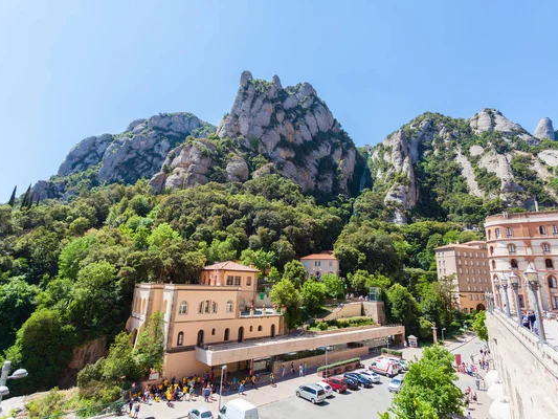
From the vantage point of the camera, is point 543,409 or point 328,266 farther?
point 328,266

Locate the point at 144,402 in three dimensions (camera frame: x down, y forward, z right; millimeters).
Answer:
(14755, 23424, -10178)

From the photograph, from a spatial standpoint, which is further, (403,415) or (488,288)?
(488,288)

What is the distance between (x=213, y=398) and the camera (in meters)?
24.3

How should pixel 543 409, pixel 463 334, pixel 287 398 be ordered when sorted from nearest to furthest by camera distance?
pixel 543 409
pixel 287 398
pixel 463 334

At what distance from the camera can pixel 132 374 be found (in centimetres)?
2564

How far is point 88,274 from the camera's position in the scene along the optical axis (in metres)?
34.6

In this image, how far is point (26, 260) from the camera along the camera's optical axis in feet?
151

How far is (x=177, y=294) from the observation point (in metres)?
29.0

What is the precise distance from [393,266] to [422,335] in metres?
16.4

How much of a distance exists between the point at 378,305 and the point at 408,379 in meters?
30.1

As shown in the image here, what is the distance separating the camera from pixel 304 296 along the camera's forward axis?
42116 millimetres

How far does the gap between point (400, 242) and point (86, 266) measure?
218 ft

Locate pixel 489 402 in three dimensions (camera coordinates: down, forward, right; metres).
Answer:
(16.45, 24.81, 17.89)

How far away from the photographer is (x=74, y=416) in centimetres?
2038

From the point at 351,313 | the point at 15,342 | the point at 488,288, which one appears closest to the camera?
the point at 15,342

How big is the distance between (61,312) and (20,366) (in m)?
5.45

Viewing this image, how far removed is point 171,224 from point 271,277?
79.8 feet

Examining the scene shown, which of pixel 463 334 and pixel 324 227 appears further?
pixel 324 227

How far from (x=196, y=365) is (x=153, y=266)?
43.8ft

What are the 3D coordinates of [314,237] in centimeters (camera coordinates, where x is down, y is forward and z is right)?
(632, 6726, 805)

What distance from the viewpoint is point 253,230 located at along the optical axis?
62.2 metres

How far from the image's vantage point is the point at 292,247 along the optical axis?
57397 mm
